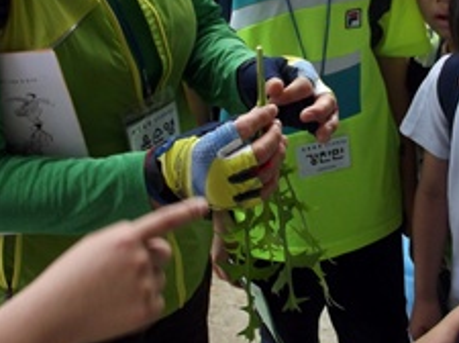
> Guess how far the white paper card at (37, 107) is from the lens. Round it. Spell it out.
one hundred twenty-two centimetres
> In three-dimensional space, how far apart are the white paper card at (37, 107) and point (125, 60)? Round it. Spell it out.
ten centimetres
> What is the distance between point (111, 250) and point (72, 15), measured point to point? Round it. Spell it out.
thirty-three centimetres
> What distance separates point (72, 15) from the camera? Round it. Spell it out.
one hundred twenty-three centimetres
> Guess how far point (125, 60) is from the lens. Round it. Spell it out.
one hundred twenty-eight centimetres
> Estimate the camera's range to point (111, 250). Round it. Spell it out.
ninety-six centimetres
